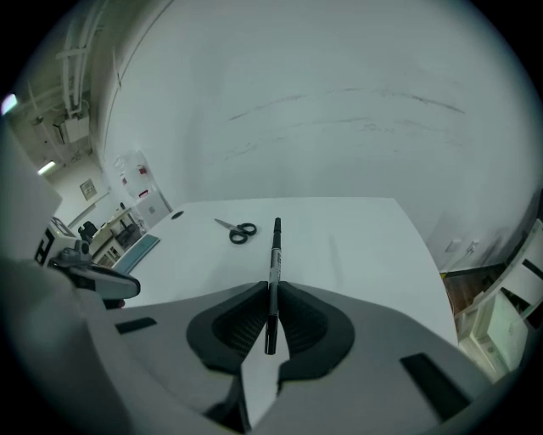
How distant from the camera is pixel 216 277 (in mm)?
207

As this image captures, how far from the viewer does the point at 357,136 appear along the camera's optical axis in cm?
35.7

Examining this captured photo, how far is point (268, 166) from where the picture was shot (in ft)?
1.798

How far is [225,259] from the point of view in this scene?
23.8 centimetres

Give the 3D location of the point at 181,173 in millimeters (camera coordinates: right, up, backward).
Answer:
(-668, 322, -791)

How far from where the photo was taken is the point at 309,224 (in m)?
0.269

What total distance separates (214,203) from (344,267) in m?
0.493

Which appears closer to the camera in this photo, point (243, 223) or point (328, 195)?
point (243, 223)

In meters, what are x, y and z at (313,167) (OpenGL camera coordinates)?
(0.163, 0.201, -0.483)

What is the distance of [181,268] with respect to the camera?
0.238 m

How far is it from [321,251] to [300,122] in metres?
0.452

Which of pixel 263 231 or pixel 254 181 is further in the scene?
pixel 254 181

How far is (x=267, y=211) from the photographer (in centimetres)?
35.2

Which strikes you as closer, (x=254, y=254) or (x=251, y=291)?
(x=251, y=291)

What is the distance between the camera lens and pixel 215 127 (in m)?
0.520

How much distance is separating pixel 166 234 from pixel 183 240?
0.447ft

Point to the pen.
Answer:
(276,247)

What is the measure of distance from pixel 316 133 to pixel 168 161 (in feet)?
3.369
